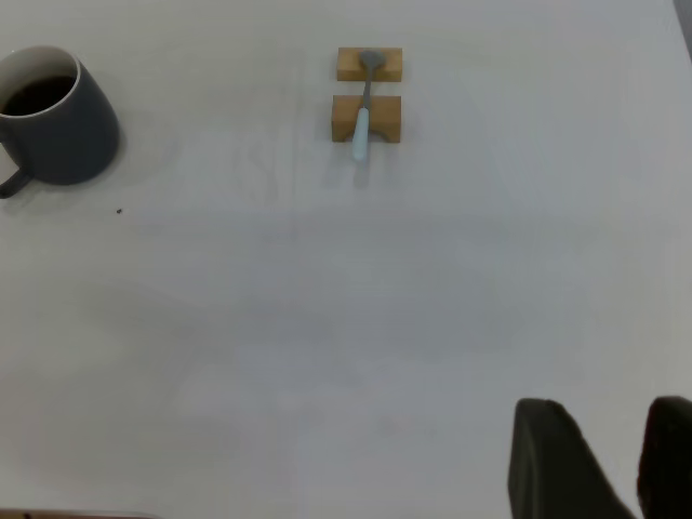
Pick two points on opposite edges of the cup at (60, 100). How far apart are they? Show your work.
Real span ≈ 11.0 cm
Opposite edges: (60, 49), (60, 184)
Span in the image = 184 - 49 = 135 px
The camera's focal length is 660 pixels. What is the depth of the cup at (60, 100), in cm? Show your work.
Distance from the camera = focal length * real span / span in the image = 660 * 11.0 / 135 = 53.8 cm
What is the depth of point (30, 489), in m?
0.447
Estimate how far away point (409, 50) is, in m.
0.648
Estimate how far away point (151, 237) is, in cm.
54.6
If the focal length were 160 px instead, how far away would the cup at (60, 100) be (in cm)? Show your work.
Distance from the camera = focal length * real span / span in the image = 160 * 11.0 / 135 = 13.0 cm
